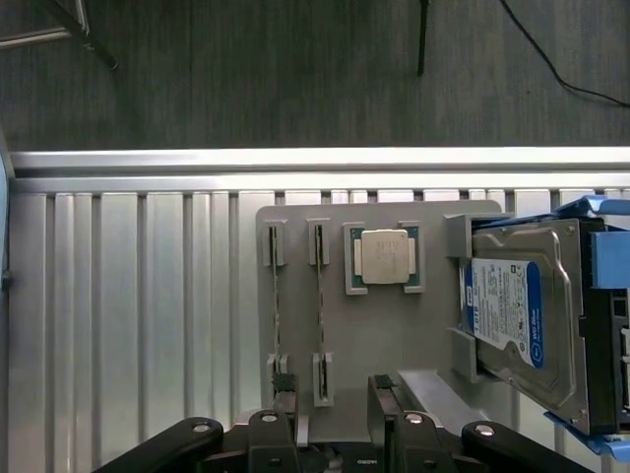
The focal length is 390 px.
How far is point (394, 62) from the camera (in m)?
1.199
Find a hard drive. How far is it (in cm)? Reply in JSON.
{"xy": [543, 327], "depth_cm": 20.5}
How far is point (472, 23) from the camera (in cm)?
121.6
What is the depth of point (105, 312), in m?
0.331
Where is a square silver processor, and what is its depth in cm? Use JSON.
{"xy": [384, 248], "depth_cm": 31.2}
